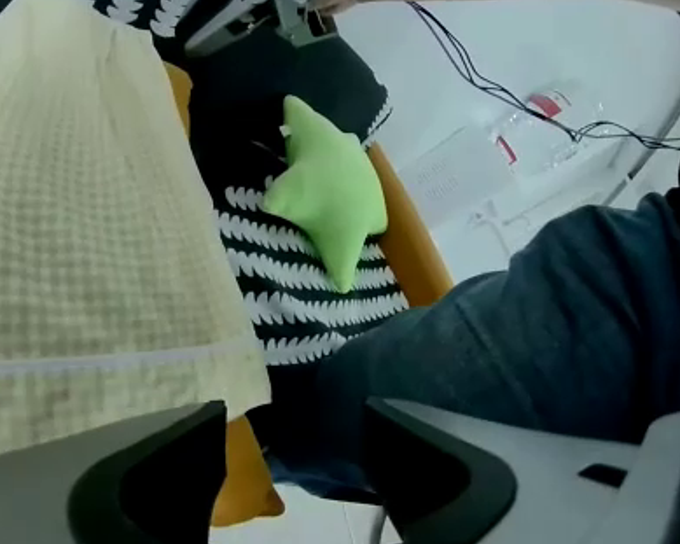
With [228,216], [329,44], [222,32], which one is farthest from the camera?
[329,44]

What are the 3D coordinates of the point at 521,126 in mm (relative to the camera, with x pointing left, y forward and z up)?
(-698, 851, 532)

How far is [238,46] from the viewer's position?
33.6 cm

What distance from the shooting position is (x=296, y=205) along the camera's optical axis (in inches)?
16.15

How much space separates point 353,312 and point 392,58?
2.037 ft

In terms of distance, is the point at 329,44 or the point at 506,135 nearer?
the point at 329,44

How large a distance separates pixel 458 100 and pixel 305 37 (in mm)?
734

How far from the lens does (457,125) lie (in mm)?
890

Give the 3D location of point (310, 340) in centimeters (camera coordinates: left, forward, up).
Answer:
(4.2, 38.0, -10.1)

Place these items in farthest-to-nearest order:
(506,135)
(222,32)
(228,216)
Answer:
(506,135) → (228,216) → (222,32)

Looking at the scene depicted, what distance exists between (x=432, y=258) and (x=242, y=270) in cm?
46.2

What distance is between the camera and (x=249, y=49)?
0.350 m

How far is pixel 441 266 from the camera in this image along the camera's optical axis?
0.634m

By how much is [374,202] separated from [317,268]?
0.578ft

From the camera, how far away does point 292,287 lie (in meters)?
0.404

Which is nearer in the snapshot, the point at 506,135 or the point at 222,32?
the point at 222,32

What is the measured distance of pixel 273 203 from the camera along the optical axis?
38.8 centimetres

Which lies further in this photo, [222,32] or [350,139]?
[350,139]

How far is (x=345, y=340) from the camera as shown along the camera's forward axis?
1.463 feet

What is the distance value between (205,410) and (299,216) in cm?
37.4

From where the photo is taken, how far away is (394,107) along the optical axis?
720 millimetres

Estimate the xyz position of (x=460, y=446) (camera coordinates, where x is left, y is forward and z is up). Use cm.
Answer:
(-3.1, 5.7, -4.3)

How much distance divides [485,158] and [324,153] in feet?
2.378
